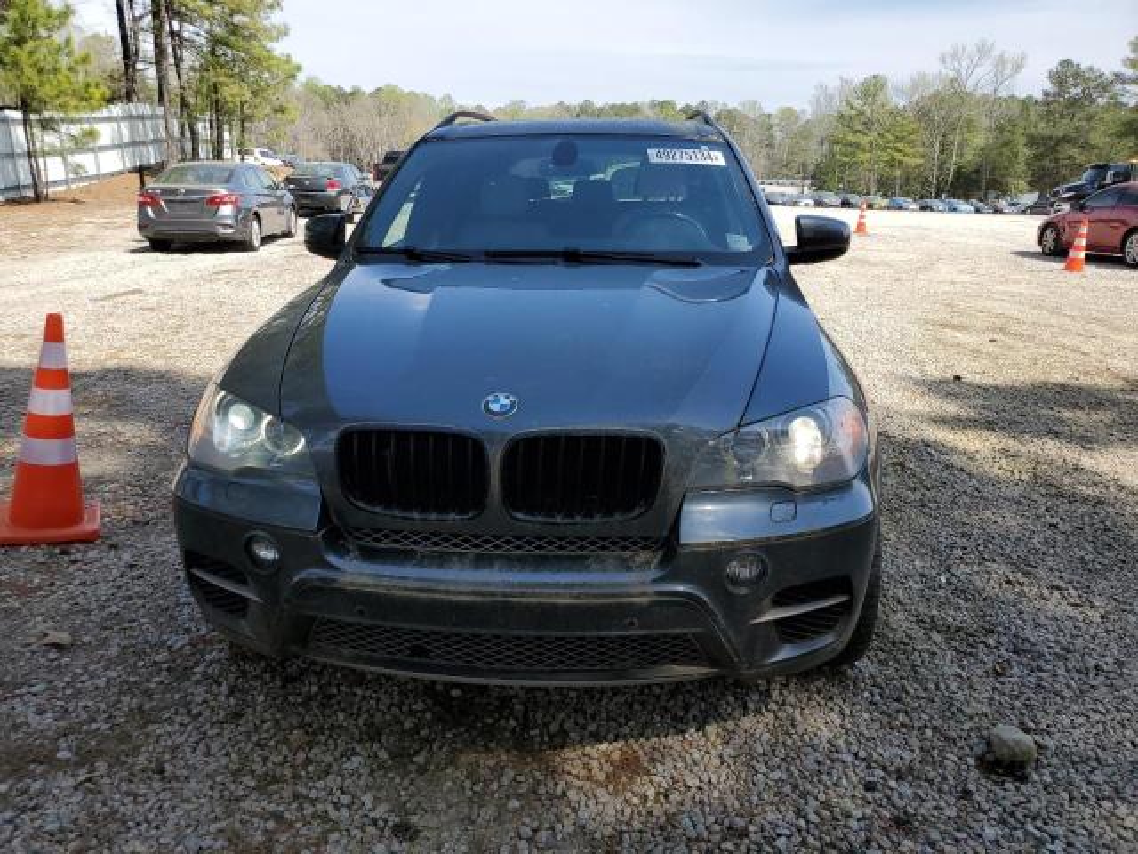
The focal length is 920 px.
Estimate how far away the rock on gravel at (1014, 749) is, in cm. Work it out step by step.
Edge pixels: (984, 749), (1038, 749)
Actual size ≈ 14.3 cm
Size in pixels = 1038 - 984 = 54 px
Distance from the camera = focal length × actual size / size in pixels = 920 × 14.3 / 54 = 243.6 cm
